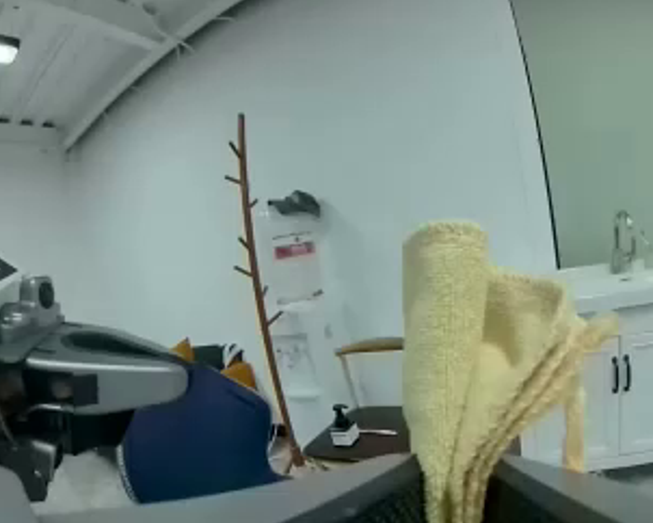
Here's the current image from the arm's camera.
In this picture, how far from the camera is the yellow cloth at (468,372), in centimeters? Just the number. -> 8.3
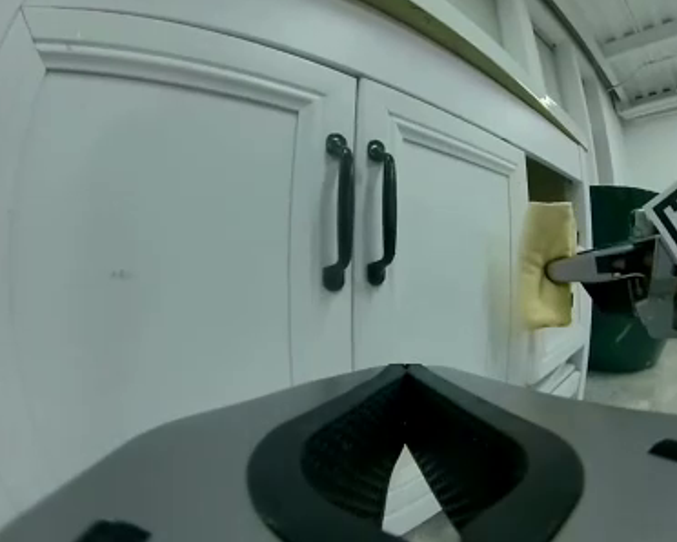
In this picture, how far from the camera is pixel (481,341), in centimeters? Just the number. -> 30.2
